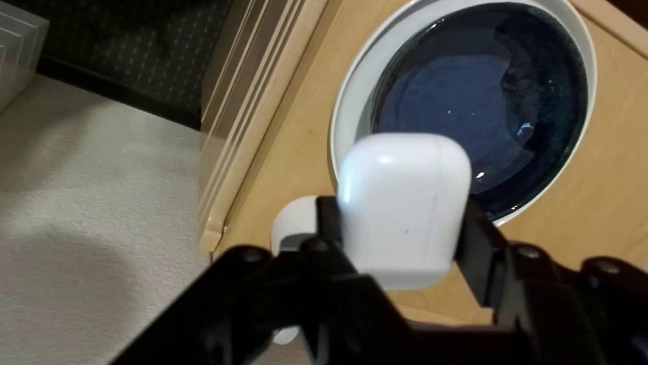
Camera-to-dark blue glossy bowl at pixel (462, 93) range? Give it in centimeters. Answer in a sentence.
The camera is 40.5 cm from the dark blue glossy bowl at pixel (462, 93).
Need depth of the spot at (121, 296) from the camera. Give it in centimeters. Answer in a sentence.
It's 53.4 cm away.
The spot at (81, 181): more than 42 cm from the lens or not? (yes/no)
yes
Based on this photo, what's the distance between the spot at (212, 108) and the dark blue glossy bowl at pixel (462, 93)? Give it in centimeters. Tell me briefly.
Best guess: 46.5 cm.
Need depth of the spot at (58, 132) from the camera. Give it in centimeters. Tell me briefly.
Estimated at 77.2 cm.
In this picture, how far from the camera is the spot at (212, 108)? Give it in centimeters. Tell me briefly.
Close to 74.6 cm.
In the actual world, the spot at (419, 10) is how far from the spot at (331, 220)? Give it in centimeters. Tell me briefly.
Straight line: 27.6 cm.
